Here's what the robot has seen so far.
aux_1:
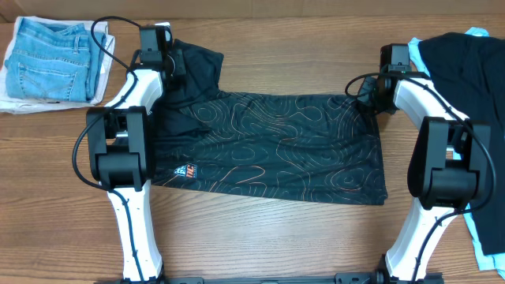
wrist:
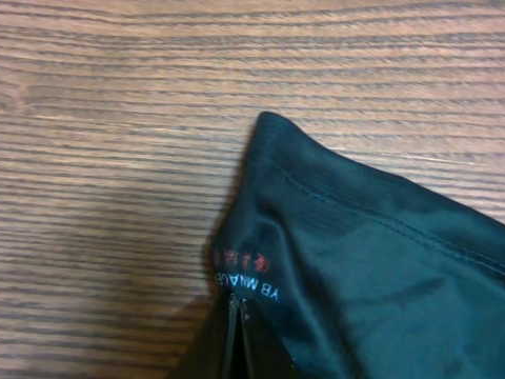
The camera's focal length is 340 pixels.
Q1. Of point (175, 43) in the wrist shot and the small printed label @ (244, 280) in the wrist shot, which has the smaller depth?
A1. the small printed label @ (244, 280) in the wrist shot

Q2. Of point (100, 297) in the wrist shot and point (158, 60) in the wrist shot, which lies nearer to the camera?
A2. point (100, 297) in the wrist shot

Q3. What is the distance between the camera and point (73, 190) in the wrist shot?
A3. 115 millimeters

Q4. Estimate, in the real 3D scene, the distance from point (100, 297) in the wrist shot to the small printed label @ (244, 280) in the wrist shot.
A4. 46 millimeters

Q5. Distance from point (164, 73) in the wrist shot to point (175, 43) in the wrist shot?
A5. 14 millimeters

